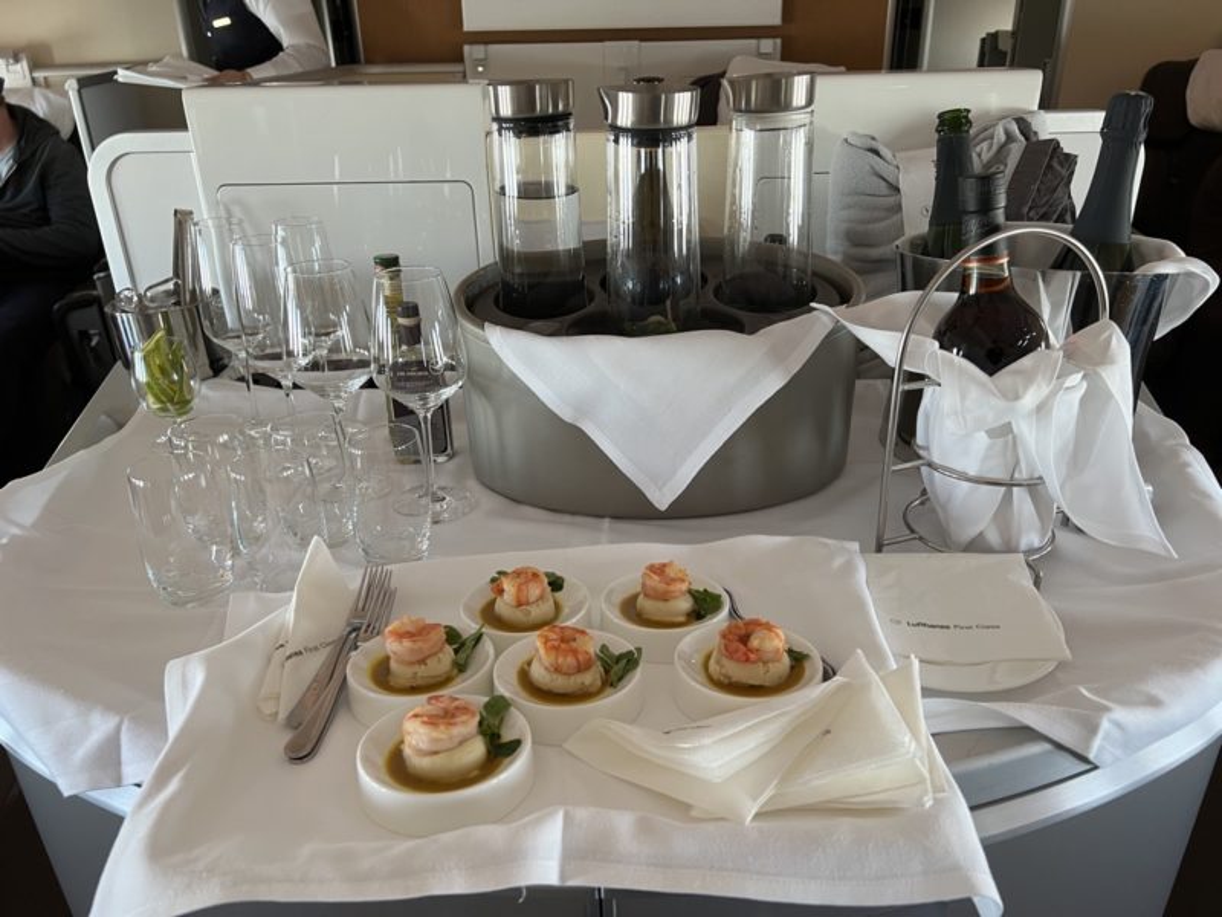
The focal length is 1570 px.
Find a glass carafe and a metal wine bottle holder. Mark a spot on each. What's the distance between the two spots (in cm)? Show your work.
Glass carafe: pixel (651, 207), depth ≈ 140.3 cm
Metal wine bottle holder: pixel (929, 382), depth ≈ 130.4 cm
Gap in the image plane ≈ 28.0 cm
Depth gap = 140.3 - 130.4 = 9.9 cm
Straight-line distance = √(gap in the image plane² + depth gap²) = √(28.0² + 9.9²) = 29.7 cm
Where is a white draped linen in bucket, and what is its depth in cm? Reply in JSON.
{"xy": [1022, 433], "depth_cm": 122.7}
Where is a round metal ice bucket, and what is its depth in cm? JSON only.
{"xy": [591, 477], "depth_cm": 137.5}
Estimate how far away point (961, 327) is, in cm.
130.6
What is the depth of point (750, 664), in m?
1.10
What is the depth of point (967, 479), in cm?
126.5
